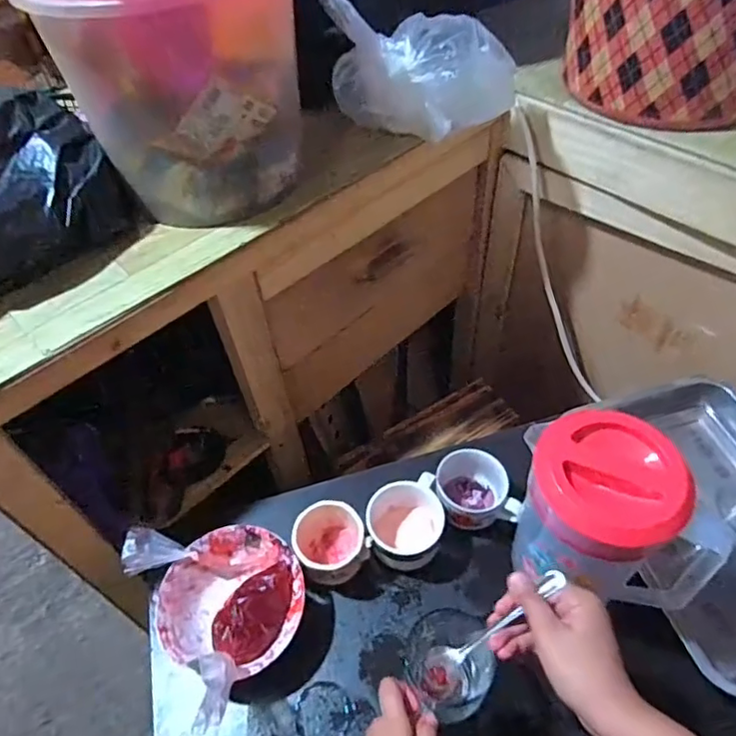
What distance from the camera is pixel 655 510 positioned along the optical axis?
0.456m

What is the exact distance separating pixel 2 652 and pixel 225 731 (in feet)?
3.788

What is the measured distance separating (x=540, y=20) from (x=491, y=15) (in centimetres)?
10.1

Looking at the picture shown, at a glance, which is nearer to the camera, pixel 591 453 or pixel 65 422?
pixel 591 453

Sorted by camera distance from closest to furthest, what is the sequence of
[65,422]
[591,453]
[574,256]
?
[591,453] < [65,422] < [574,256]

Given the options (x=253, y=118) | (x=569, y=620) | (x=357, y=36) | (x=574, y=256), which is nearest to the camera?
(x=569, y=620)

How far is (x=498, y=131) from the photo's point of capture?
0.833 metres

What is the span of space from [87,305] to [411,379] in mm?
703

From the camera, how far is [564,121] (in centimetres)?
75.6

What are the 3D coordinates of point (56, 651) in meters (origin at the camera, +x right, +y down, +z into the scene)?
(-0.731, 0.665, 1.334)

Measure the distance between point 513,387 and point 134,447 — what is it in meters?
0.695

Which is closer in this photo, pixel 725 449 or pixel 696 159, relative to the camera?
pixel 696 159

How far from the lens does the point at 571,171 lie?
786mm

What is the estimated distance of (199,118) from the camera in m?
0.531

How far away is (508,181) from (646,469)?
558mm

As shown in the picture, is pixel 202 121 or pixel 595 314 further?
pixel 595 314

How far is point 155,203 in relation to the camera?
0.615 m

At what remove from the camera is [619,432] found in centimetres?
49.7

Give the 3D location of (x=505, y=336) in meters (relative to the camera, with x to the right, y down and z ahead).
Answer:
(0.260, -0.060, 1.068)

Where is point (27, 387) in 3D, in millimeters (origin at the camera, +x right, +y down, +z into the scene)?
(-308, 18, 512)

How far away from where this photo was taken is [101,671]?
131.5 centimetres

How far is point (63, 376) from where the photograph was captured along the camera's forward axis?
53.1 cm

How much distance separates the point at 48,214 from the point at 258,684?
1.721 feet
